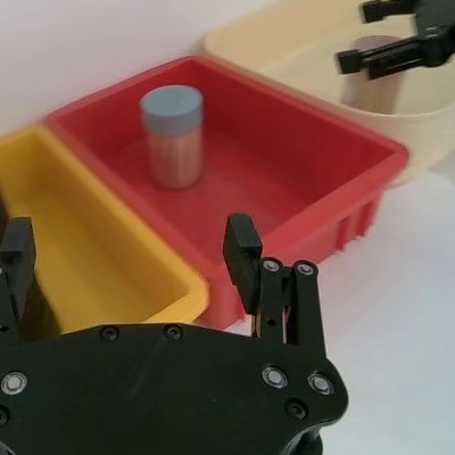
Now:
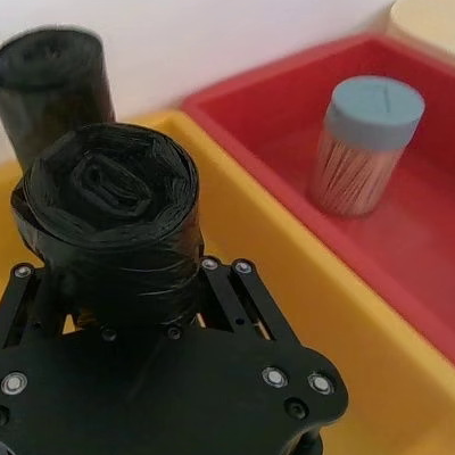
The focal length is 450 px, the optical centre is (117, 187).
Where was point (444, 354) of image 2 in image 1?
[174, 247]
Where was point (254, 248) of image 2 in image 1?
[89, 212]
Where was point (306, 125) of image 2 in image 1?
hidden
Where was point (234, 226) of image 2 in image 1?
[79, 200]
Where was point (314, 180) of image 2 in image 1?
[150, 166]
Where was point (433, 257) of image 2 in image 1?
[233, 209]
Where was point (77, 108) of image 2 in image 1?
out of view
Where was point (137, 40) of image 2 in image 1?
out of view
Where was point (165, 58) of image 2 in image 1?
[21, 87]
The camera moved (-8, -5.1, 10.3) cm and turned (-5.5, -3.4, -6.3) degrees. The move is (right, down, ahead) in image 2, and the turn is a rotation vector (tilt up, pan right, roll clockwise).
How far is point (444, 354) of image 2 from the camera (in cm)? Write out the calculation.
Match in image 1: (174, 247)
Lens distortion: too large to triangulate
Estimated depth: about 17.5 cm
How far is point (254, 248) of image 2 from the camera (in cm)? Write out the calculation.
Match in image 1: (89, 212)
Lens distortion: small
Without the rotation = (89, 212) rotated by (5.5, 3.4, 6.3) degrees = (116, 167)
Parallax in x = 116 - 254 = -138 px
Pixels from centre = 116 - 117 = -1 px
Depth = (focal length * move right - pixels from centre * move ahead) / parallax = (450 * (-8) - (-1) * 10.3) / (-138) = (-3600 - (-10.3)) / (-138) = -3589.7 / (-138) = 26.0 cm
